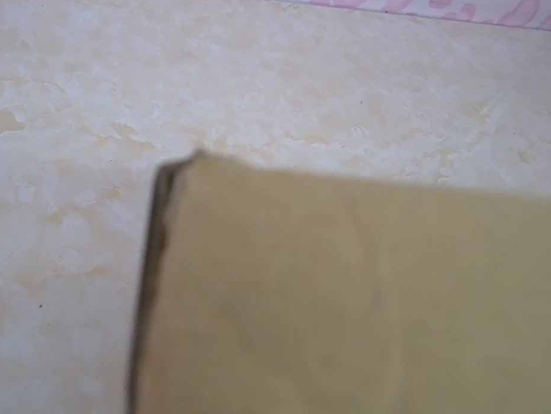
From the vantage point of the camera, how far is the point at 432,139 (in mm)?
540

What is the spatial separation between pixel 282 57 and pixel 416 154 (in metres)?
0.19

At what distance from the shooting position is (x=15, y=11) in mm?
415

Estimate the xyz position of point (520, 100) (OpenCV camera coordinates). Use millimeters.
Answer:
(317, -129, 649)

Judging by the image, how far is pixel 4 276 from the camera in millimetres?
270

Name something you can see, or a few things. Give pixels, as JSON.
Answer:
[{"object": "cardboard", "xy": [431, 385]}]

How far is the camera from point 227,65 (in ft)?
1.59

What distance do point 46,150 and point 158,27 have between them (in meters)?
0.22

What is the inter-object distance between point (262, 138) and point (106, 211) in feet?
0.61

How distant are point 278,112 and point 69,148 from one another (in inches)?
9.13

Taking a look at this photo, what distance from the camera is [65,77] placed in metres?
0.39

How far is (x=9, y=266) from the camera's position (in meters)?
0.28

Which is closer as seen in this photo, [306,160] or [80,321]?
[80,321]

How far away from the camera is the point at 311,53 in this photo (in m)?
0.55

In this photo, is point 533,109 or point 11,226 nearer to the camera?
point 11,226

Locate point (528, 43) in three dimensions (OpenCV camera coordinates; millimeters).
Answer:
(369, -226, 743)

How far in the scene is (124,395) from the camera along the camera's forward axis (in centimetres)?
26.2

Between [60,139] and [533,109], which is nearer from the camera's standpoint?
[60,139]
